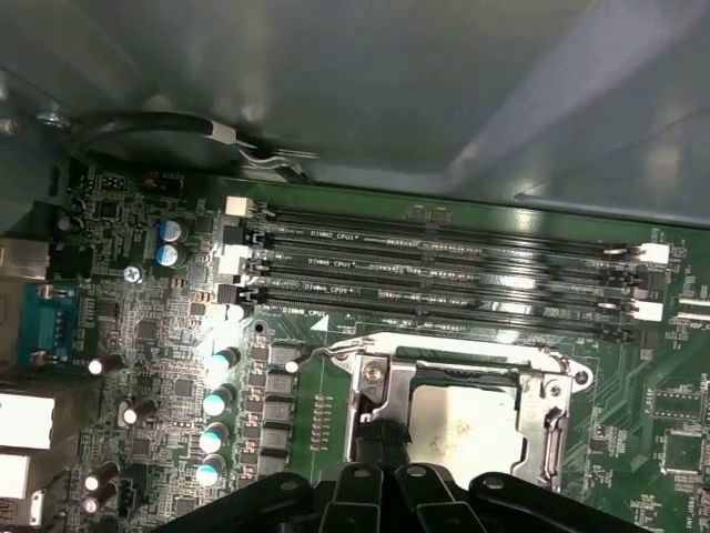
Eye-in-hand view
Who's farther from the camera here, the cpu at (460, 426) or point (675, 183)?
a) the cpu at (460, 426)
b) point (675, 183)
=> a)
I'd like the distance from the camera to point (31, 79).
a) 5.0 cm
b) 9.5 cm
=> b)
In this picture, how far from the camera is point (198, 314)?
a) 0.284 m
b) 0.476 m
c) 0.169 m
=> c)
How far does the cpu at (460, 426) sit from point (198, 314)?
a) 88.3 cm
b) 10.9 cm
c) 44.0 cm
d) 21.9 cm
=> b)
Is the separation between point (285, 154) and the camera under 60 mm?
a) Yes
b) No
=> b)
